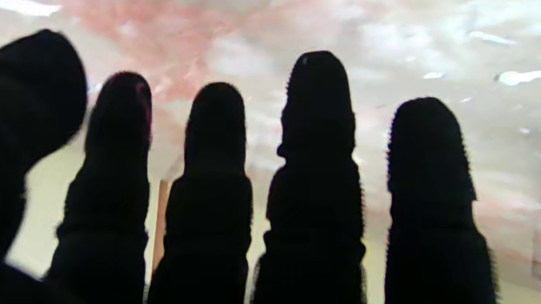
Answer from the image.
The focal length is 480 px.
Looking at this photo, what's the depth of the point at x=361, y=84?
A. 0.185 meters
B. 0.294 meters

A

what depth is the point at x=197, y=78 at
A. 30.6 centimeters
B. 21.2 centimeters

B

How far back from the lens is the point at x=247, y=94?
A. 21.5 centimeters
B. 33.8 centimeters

A

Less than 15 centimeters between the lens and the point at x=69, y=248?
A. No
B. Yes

B

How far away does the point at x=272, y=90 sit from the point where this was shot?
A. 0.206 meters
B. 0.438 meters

A

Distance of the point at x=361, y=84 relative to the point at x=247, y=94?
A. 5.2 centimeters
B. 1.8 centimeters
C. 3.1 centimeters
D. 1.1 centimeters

A

